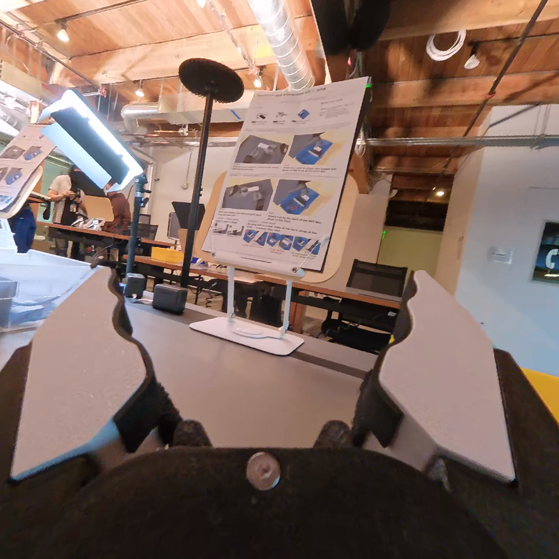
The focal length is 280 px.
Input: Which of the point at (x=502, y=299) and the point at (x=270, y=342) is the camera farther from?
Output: the point at (x=502, y=299)
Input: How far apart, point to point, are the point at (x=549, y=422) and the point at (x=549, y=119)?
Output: about 549.5 cm
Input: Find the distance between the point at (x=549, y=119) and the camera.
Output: about 385.9 cm
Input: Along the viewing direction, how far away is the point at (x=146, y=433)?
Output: about 7.1 cm
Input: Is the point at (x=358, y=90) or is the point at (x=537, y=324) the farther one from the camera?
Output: the point at (x=537, y=324)
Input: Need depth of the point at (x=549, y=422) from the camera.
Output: about 6.7 cm
